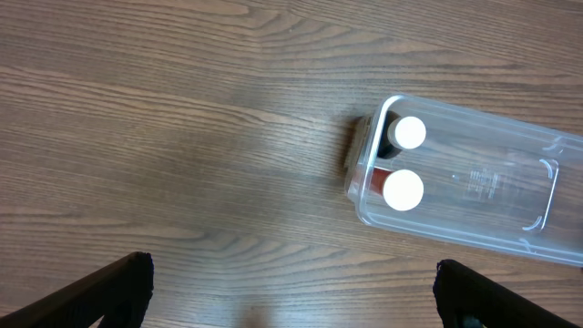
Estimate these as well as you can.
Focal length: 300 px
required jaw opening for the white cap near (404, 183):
3 centimeters
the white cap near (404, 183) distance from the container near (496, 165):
25 centimeters
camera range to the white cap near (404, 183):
25 centimeters
